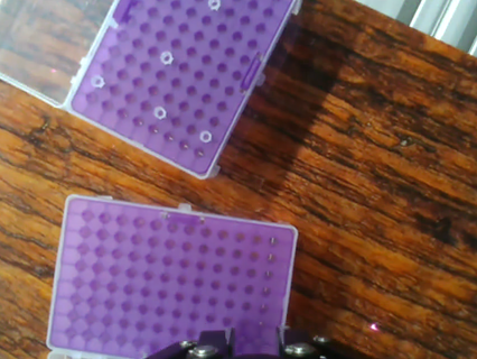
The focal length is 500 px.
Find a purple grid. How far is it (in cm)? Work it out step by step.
Pixel: (168, 276)
Edge pixels: (60, 271), (285, 303)
Apparent span = sqrt((285 - 60)**2 + (303 - 271)**2) = 227 px
Actual span ~ 12.2 cm
Distance from the camera = focal length * actual span / apparent span = 500 * 12.2 / 227 = 26.9 cm
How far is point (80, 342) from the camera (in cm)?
27.3
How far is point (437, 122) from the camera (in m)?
0.31
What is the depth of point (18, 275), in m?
0.31
